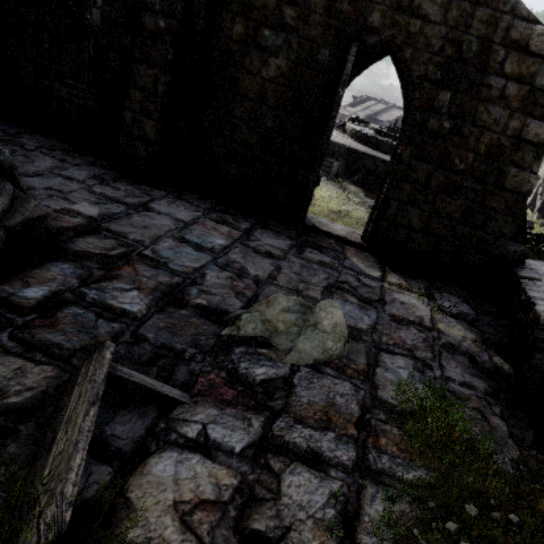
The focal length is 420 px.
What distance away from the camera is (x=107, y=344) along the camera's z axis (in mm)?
4124

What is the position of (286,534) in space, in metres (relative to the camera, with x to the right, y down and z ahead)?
(0.13, 2.07, 3.40)

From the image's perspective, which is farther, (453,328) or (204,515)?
(453,328)

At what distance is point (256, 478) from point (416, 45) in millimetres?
7630

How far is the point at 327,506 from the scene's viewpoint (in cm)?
367

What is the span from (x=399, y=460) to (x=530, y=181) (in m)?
6.32

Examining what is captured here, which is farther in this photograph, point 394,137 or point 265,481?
point 394,137

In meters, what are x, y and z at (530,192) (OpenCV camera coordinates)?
(5.16, -1.58, 7.79)

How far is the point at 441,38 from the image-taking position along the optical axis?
7.31 meters

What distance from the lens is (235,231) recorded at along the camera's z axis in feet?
27.2

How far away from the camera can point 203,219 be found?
8.38 m

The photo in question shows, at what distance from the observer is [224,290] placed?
6285 mm

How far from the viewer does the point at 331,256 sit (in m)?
8.48

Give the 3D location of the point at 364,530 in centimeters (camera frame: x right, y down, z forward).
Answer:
(79, 218, 354)

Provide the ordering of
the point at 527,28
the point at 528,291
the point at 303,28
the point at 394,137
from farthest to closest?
the point at 394,137
the point at 303,28
the point at 527,28
the point at 528,291

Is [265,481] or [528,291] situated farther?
[528,291]

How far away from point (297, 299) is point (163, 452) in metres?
2.76

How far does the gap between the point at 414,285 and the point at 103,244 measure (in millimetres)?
5630

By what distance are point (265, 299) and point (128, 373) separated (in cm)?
224

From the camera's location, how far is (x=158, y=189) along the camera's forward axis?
30.0ft

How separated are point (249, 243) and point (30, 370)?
14.4 ft

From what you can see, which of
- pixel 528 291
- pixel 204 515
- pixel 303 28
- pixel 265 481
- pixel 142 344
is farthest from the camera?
pixel 303 28

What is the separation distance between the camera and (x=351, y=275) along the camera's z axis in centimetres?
787
